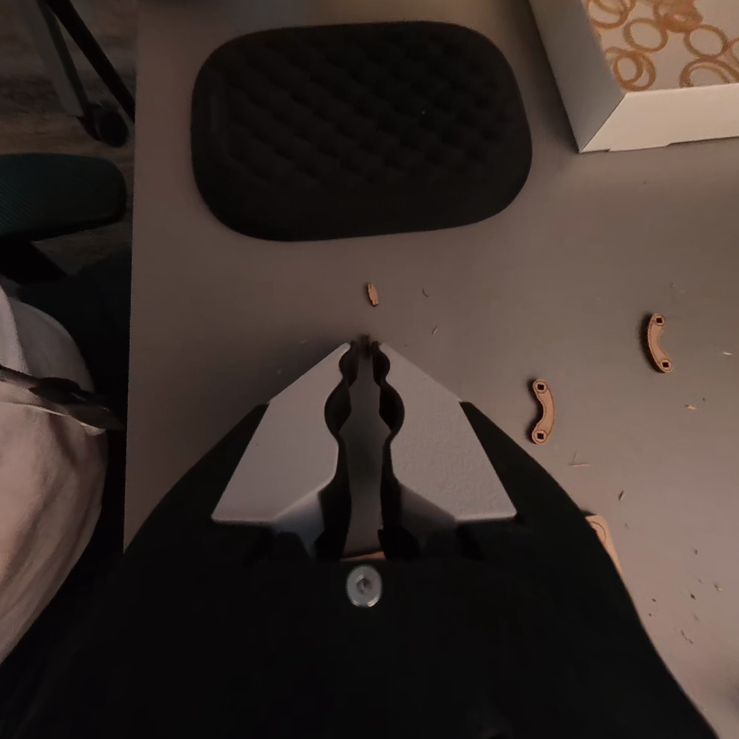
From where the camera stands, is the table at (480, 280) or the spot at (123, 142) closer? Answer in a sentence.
Out of the table at (480, 280) and the spot at (123, 142), closest to the camera is the table at (480, 280).
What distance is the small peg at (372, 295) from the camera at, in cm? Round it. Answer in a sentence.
The distance between the lens and the small peg at (372, 295) is 16 centimeters.
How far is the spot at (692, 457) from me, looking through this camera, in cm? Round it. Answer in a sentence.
Relative to the camera, the spot at (692, 457) sits at a depth of 15 centimeters.
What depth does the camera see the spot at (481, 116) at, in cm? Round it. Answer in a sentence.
From where the picture was taken, the spot at (481, 116) is about 17 centimeters away.
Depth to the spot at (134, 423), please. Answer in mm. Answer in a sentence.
The distance from the camera to the spot at (134, 423) is 146 millimeters.
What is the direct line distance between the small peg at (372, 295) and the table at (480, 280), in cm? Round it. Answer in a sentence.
The small peg at (372, 295) and the table at (480, 280) sit about 6 centimeters from each other.
